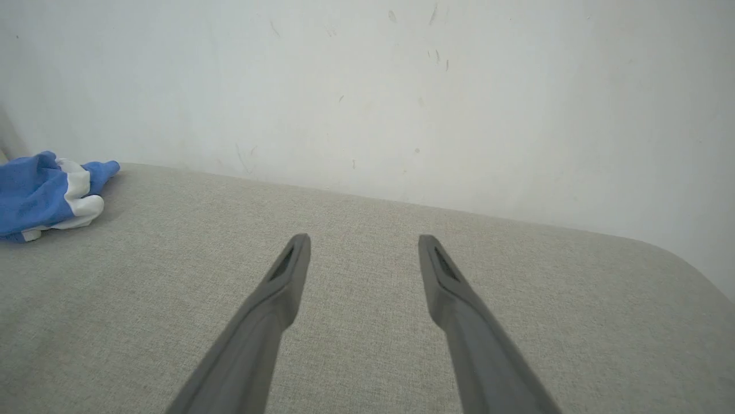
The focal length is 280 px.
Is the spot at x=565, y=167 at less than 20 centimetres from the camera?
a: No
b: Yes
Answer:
a: No
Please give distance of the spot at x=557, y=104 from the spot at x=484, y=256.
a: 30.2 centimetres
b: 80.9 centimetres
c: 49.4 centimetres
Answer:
a: 30.2 centimetres
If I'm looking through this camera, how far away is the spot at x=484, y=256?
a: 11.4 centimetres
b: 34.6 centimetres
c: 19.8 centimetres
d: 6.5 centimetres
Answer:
b: 34.6 centimetres
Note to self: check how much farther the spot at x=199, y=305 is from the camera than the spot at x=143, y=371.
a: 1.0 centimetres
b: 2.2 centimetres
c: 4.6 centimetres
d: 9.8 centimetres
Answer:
c: 4.6 centimetres
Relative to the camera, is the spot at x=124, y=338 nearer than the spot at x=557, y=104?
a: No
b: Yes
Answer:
b: Yes
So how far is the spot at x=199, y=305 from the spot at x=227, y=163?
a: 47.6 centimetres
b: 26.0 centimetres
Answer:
a: 47.6 centimetres
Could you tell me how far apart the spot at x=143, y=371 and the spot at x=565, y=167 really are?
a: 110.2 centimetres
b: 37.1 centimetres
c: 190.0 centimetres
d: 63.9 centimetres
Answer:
d: 63.9 centimetres
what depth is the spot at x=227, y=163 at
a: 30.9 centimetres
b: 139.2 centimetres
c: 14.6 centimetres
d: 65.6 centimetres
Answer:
d: 65.6 centimetres
